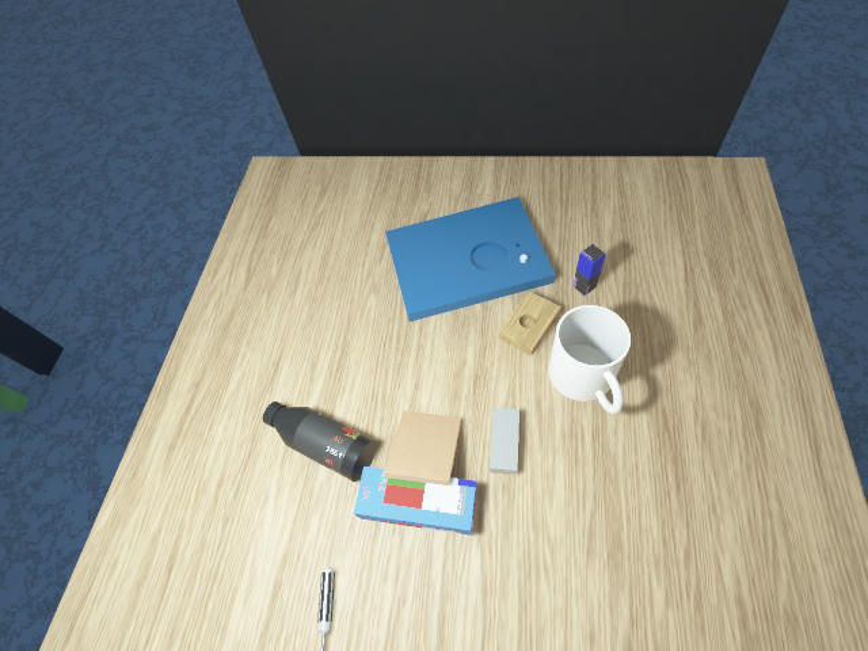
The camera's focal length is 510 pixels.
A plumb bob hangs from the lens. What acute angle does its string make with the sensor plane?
59°
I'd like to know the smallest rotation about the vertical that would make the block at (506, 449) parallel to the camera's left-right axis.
83°
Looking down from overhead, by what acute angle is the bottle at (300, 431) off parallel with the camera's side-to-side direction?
28°
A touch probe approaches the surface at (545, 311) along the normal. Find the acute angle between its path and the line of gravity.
1°
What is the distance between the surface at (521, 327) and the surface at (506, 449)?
16 centimetres
